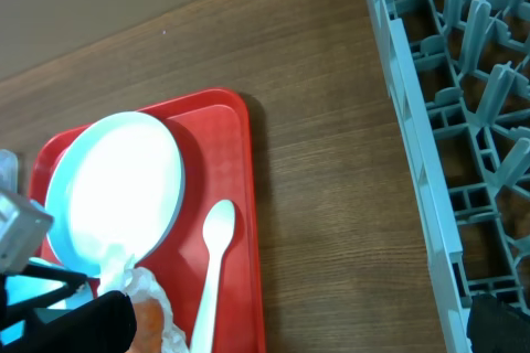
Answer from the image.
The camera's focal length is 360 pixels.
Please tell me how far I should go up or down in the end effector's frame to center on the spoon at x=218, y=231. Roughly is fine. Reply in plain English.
The TCP, moving up or down in gripper coordinates to center on the spoon at x=218, y=231, needs to go 12 centimeters down.
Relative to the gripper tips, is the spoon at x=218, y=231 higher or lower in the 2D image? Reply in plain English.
The spoon at x=218, y=231 is higher in the 2D image.
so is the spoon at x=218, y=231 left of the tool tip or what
yes
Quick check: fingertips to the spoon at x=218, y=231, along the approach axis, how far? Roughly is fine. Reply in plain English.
Along the tool axis, the spoon at x=218, y=231 sits beyond the tool tip by 22 centimeters.
